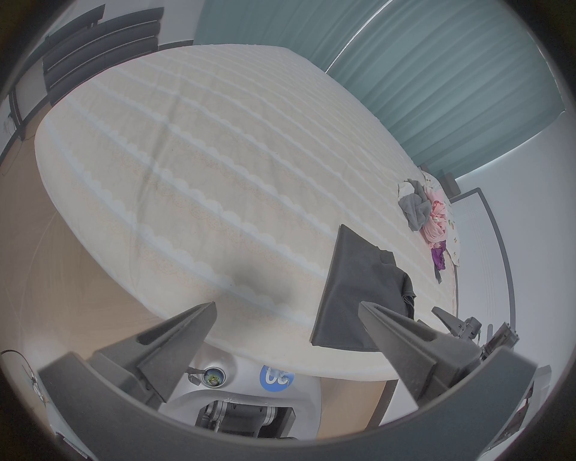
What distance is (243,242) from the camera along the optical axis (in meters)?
0.20

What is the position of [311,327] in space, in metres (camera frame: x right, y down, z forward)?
(0.035, 0.143, 0.206)

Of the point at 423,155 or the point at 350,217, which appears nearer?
the point at 350,217

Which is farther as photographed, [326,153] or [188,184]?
[326,153]

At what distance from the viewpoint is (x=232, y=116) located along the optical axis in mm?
260

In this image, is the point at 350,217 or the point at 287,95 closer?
the point at 350,217

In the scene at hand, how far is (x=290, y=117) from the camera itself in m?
0.34

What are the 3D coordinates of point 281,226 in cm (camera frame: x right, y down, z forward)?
(-1.0, -0.6, 23.5)

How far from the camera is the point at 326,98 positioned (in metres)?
0.53

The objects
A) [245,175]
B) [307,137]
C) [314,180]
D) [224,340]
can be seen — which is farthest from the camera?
[307,137]

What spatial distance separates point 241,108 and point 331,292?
0.40 m

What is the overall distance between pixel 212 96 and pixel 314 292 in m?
0.44

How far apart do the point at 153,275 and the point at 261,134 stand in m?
0.30

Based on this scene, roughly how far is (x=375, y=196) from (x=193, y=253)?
0.46 m

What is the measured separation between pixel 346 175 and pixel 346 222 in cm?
13.8

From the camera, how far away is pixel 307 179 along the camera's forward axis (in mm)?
296

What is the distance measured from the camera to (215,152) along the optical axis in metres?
0.22

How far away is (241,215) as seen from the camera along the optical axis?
21.1 centimetres

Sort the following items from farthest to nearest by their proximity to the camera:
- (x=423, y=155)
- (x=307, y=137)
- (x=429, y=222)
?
1. (x=423, y=155)
2. (x=429, y=222)
3. (x=307, y=137)

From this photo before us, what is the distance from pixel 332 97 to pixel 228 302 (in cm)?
86.9

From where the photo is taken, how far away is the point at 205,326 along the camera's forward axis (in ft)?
0.26

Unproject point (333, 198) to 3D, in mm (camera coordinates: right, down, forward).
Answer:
(95, -66, 314)

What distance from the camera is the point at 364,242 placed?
29.9 centimetres
